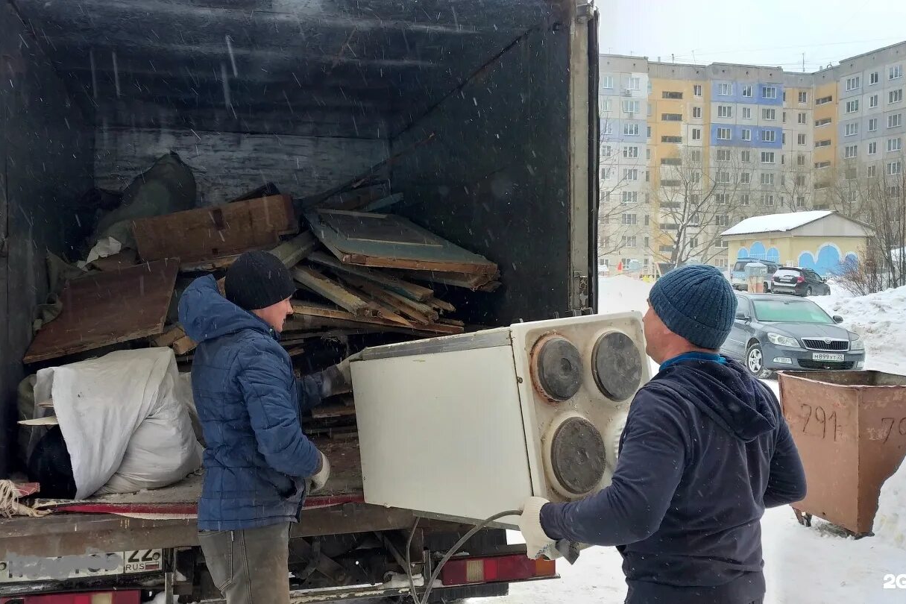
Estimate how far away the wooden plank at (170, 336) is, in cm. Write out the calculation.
Edges: (153, 345), (181, 327)
Physical size: about 17.6 cm
Apparent size = sqrt((181 - 153)^2 + (345 - 327)^2) = 33 px
Focal length: about 700 px
Distance = focal length * physical size / apparent size = 700 * 17.6 / 33 = 373.3 cm
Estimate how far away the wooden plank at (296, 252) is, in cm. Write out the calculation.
Edges: (279, 259), (314, 236)
Physical size: about 26.9 cm
Apparent size = sqrt((314 - 279)^2 + (259 - 236)^2) = 42 px
Distance = focal length * physical size / apparent size = 700 * 26.9 / 42 = 448.3 cm
